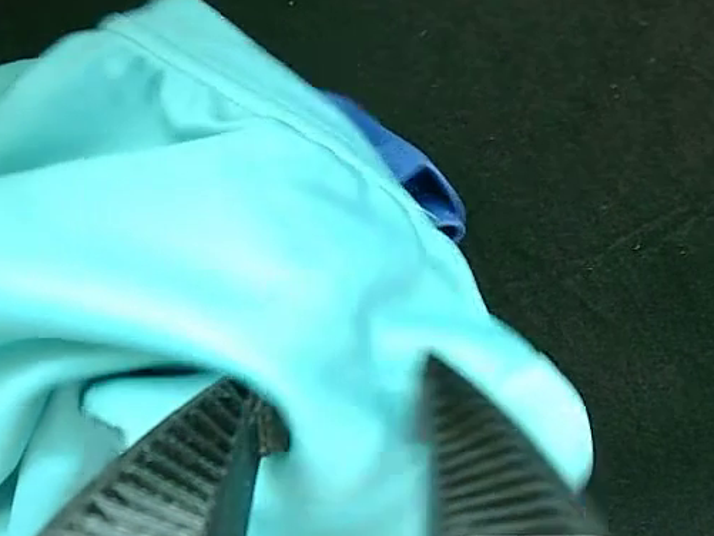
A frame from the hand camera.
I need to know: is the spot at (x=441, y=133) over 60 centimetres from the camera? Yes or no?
No
